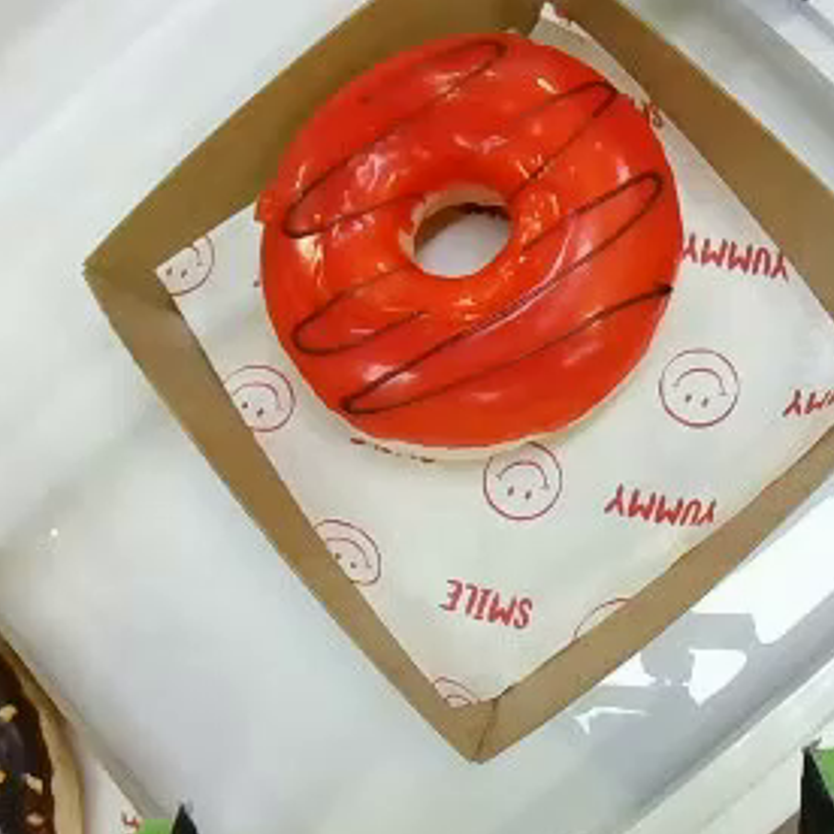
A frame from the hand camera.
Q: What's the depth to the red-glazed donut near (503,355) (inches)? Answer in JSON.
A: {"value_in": 8.5}
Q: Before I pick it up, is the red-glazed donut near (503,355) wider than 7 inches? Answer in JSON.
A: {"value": false}
